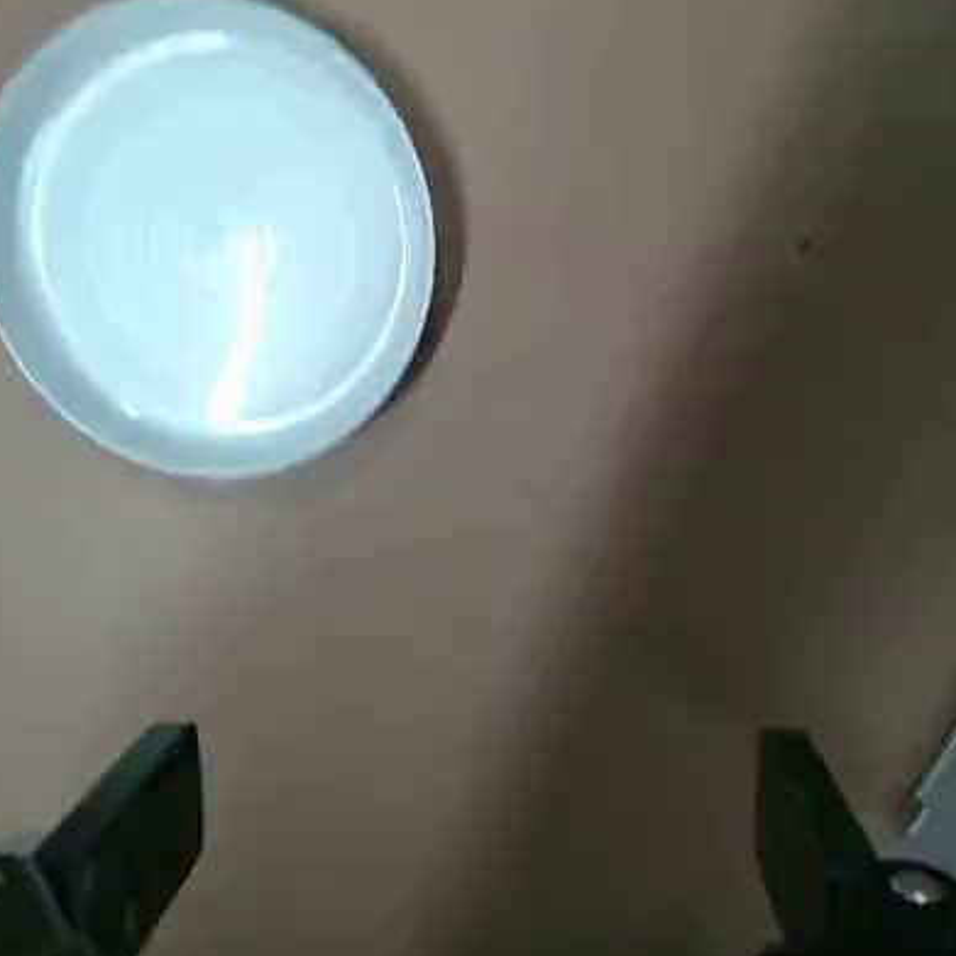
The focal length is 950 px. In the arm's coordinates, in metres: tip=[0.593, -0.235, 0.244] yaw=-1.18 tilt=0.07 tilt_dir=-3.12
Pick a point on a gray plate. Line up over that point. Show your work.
Gray plate: at (201, 233)
Going straight down, the gripper lands at: (540, 440)
Error right in the image ≈ -0.135 m
Error up in the image ≈ 0.086 m
Image right, in the arm's axes = (cos(yaw), sin(yaw)) = (cos(-1.18), sin(-1.18)) = (0.381, -0.925)
Image up, in the arm's axes = (-sin(yaw), cos(yaw)) = (0.925, 0.381)
Move = error right * image right + error up * image up = -0.135 * (0.381, -0.925) + 0.086 * (0.925, 0.381) = (0.028, 0.158) m
Target = tip + move = (0.593, -0.235) + (0.028, 0.158) = (0.621, -0.077) m
Length of the move = sqrt(0.028^2 + 0.158^2) = 0.160 m
Lined up before moving (within 0.02 m)? 0.160 >= 0.02, so no
